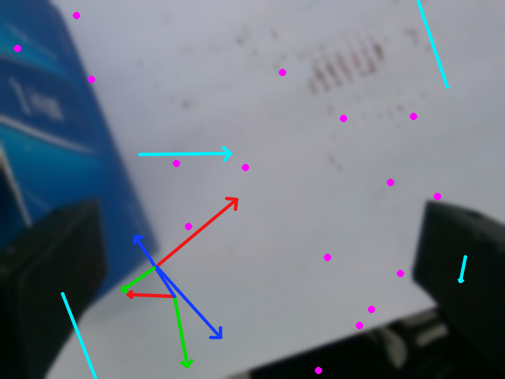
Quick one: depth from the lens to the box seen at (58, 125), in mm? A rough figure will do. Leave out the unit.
215
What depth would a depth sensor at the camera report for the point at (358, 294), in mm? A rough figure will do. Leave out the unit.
329
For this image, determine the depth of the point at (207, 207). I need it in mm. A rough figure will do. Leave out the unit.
320
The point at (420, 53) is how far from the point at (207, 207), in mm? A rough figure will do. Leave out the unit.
238
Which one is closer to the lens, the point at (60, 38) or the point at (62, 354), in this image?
point at (60, 38)
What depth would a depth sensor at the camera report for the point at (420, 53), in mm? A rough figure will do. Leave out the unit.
318
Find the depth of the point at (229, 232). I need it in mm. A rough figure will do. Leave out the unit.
322
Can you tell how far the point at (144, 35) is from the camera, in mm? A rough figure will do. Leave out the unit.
310
